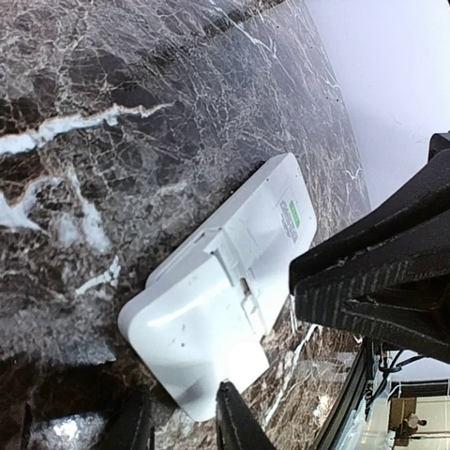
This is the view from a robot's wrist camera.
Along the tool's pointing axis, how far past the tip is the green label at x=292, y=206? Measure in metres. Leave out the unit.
0.095

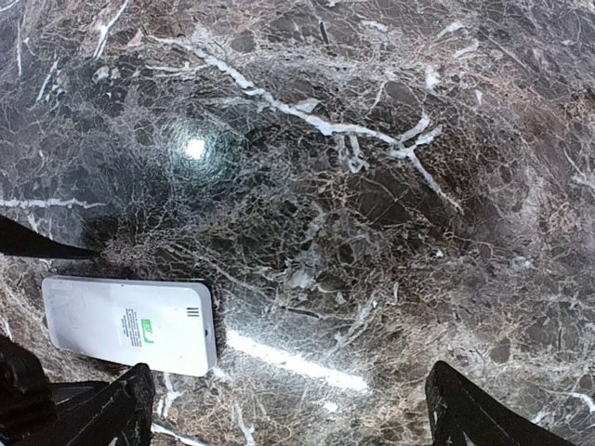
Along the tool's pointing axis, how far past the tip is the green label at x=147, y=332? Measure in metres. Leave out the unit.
0.061

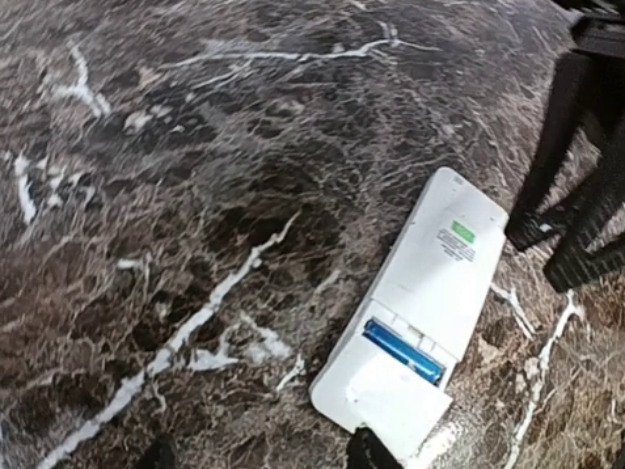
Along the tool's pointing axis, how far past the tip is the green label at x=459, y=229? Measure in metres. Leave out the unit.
0.136

